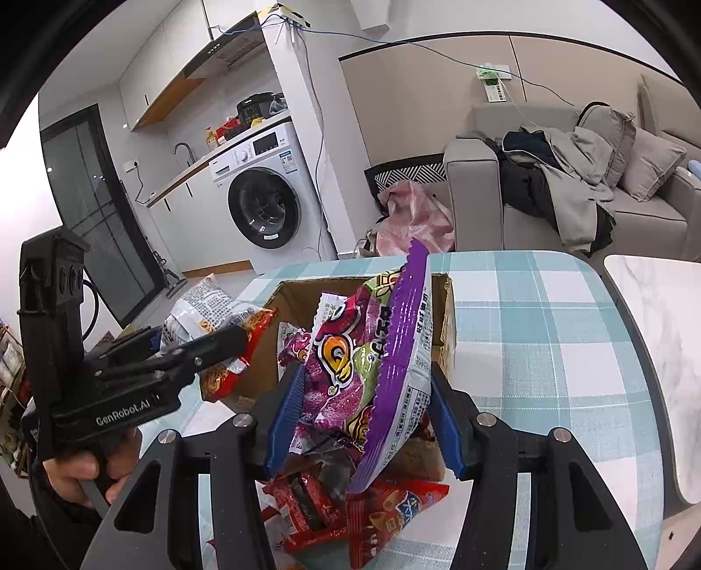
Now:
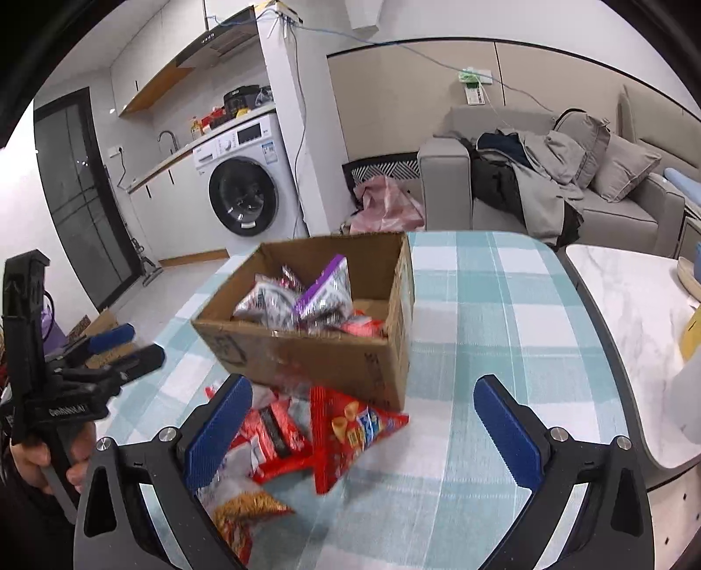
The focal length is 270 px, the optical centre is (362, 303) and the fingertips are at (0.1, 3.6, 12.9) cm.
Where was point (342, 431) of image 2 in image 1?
[380, 521]
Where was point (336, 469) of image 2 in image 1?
[372, 549]
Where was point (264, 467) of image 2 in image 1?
[295, 537]
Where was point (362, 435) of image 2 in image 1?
[401, 520]
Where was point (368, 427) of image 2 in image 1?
[407, 511]
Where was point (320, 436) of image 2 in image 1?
[356, 526]
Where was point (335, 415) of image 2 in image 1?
[373, 510]
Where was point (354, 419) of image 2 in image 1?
[393, 509]
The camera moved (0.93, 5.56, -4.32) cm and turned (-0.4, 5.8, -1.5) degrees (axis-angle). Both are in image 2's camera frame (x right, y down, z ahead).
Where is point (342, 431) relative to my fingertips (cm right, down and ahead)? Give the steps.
Match in image 1: (380, 521)
Lens distortion: too large to triangulate
Depth ≈ 19.0 cm
Right of the camera ≈ -1.5 cm
Down from the camera ≈ 9.8 cm
From the fingertips = (right, down, depth) − fingertips = (-1.5, 9.8, 19.0) − (0.1, 3.6, 12.9) = (-1.6, 6.2, 6.1) cm
Between the fingers? no
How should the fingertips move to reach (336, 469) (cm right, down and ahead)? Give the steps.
Match in image 1: (372, 549)
Lens distortion: too large to triangulate
Depth ≈ 18.6 cm
Right of the camera ≈ -2.1 cm
Down from the camera ≈ 13.4 cm
From the fingertips = (right, down, depth) − fingertips = (-2.1, 13.4, 18.6) − (0.1, 3.6, 12.9) = (-2.2, 9.8, 5.7) cm
Between the fingers? no
